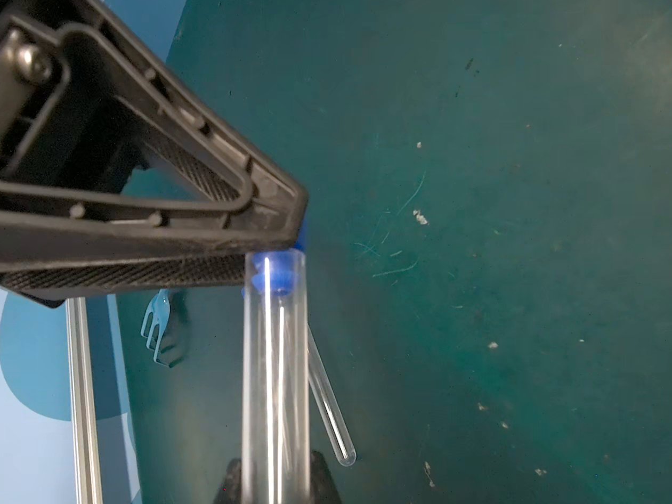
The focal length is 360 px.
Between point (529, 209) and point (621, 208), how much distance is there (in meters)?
0.03

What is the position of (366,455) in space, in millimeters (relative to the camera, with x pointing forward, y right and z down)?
(239, 17, 124)

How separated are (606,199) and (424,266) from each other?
0.08 meters

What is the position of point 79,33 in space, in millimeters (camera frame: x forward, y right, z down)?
(73, -58, -46)

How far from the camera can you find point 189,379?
402mm

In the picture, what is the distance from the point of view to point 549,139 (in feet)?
0.63

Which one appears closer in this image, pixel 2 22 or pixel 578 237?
pixel 2 22

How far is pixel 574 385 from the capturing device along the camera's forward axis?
0.579 ft

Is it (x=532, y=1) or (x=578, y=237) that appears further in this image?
(x=532, y=1)

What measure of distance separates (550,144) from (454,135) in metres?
0.05

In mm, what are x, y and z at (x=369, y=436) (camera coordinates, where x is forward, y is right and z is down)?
(239, 19, 112)

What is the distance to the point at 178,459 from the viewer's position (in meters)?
0.41

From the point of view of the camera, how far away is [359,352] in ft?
0.82

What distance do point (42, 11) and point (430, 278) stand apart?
0.20 meters

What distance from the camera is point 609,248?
0.17m

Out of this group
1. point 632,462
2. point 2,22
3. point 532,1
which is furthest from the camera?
point 532,1

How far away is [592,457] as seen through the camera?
0.560 ft

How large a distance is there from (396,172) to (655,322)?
0.14m

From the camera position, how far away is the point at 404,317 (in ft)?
0.75

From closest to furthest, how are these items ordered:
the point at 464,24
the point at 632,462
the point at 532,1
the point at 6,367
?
the point at 632,462
the point at 532,1
the point at 464,24
the point at 6,367

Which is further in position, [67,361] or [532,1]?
[67,361]

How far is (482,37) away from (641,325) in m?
0.15

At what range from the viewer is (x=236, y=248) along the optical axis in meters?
0.08
